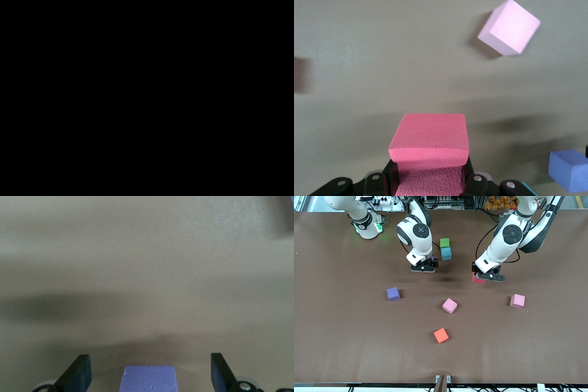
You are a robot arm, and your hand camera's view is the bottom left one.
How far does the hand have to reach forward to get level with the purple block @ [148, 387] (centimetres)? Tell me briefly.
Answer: About 3.9 centimetres.
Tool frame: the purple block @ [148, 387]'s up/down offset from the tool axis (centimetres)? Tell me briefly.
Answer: 5.4 centimetres down in the wrist view.
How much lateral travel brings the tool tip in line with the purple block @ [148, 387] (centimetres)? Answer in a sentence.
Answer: My estimate is 0.6 centimetres to the left.
